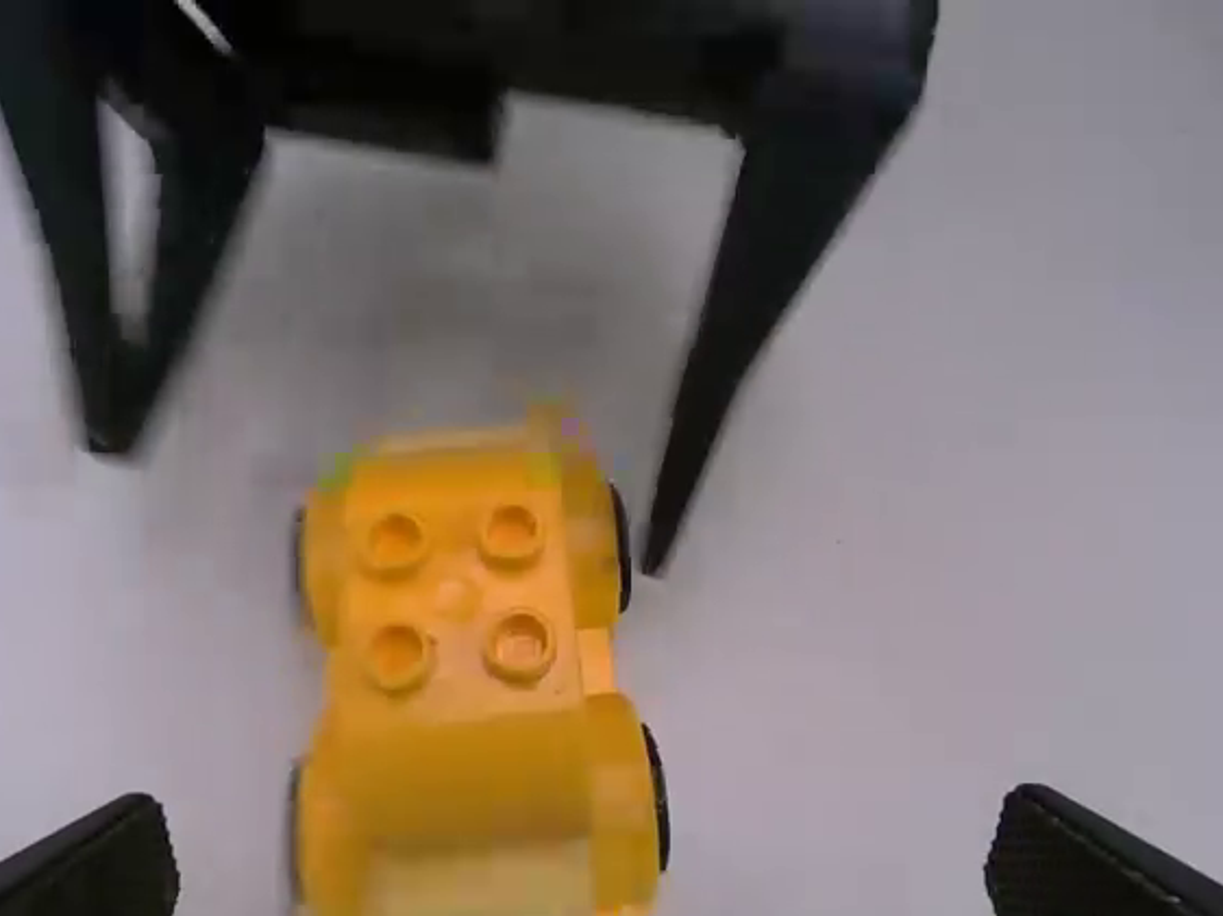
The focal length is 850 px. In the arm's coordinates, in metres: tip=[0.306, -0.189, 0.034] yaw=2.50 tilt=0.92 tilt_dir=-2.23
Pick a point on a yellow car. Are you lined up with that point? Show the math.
Yellow car: pixel (464, 721)
Spot straight below the gripper: (581, 865)
Offset right in the picture ~ -0.017 m
Offset up in the picture ~ 0.017 m
Picture right, in the arm's axes = (cos(yaw), sin(yaw)) = (cos(2.50), sin(2.50)) = (-0.801, 0.598)
Picture up, in the arm's axes = (-sin(yaw), cos(yaw)) = (-0.598, -0.801)
Move = offset right * picture right + offset up * picture up = -0.017 * (-0.801, 0.598) + 0.017 * (-0.598, -0.801) = (0.003, -0.024) m
Goal = tip + move = (0.306, -0.189) + (0.003, -0.024) = (0.309, -0.213) m
Distance to move = sqrt(0.003**2 + (-0.024)**2) = 0.024 m
Lined up (within 0.02 m)? 0.024 >= 0.02, so no
